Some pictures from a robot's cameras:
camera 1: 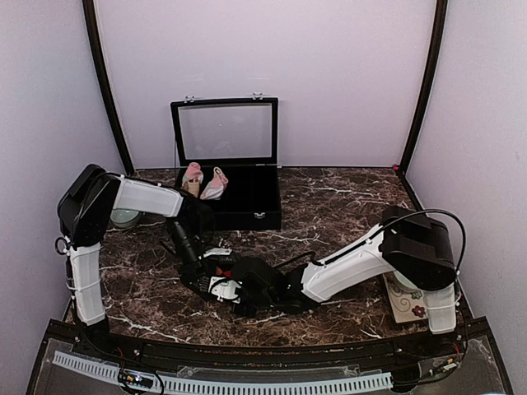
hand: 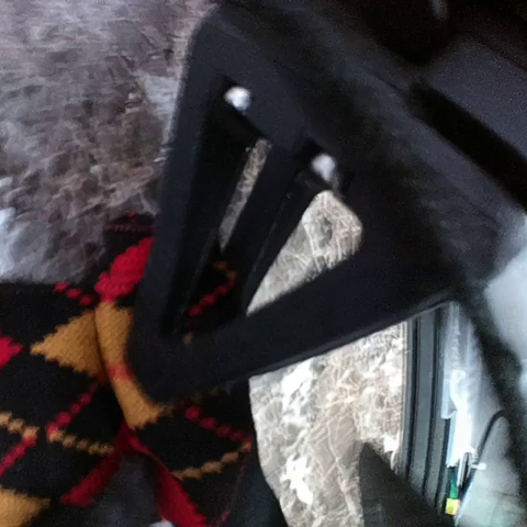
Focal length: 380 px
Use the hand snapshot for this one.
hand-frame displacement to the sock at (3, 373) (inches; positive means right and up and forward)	-2.2, +1.5, -0.4
